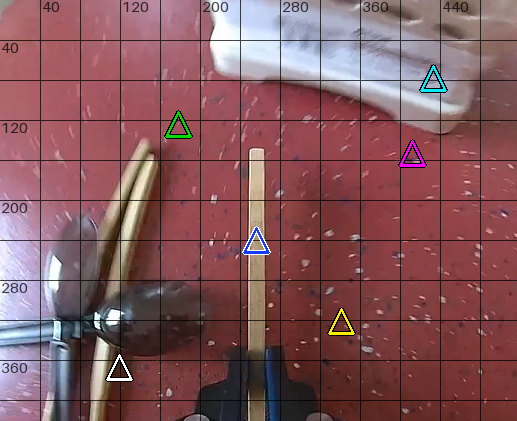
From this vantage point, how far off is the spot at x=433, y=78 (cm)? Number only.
14.8

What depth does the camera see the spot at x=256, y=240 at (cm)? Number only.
12.6

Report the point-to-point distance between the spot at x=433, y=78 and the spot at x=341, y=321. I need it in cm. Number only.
13.2

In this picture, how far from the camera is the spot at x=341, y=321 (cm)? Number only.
13.2

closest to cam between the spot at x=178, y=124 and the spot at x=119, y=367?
spot at x=119, y=367

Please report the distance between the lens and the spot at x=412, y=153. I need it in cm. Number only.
16.5

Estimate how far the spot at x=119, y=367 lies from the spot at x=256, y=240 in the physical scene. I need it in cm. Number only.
8.6

